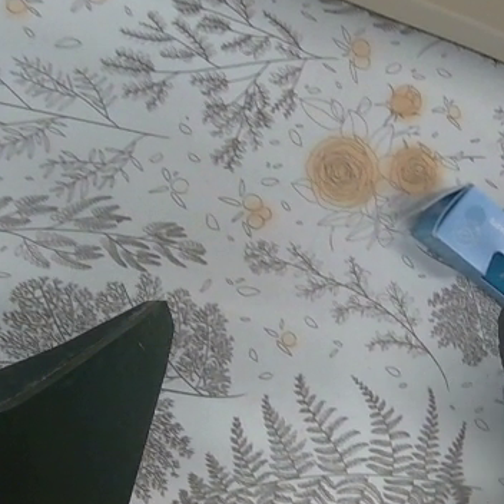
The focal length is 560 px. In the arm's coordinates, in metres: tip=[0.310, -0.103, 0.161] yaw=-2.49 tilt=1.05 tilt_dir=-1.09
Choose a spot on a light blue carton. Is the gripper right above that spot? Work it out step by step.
Light blue carton: at (466, 231)
Where the gripper would land: (255, 324)
Gap right in the picture ≈ 0.093 m
Gap up in the picture ≈ 0.045 m
Picture right, in the arm's axes = (cos(yaw), sin(yaw)) = (cos(-2.49), sin(-2.49)) = (-0.795, -0.606)
Picture up, in the arm's axes = (-sin(yaw), cos(yaw)) = (0.606, -0.795)
Move = gap right × picture right + gap up × picture up = 0.093 × (-0.795, -0.606) + 0.045 × (0.606, -0.795) = (-0.047, -0.092) m
New position = tip + move = (0.310, -0.103) + (-0.047, -0.092) = (0.263, -0.195) m
Length of the move = √((-0.047)² + (-0.092)²) = 0.103 m
Lined up (within 0.02 m)? 0.103 ≥ 0.02, so no
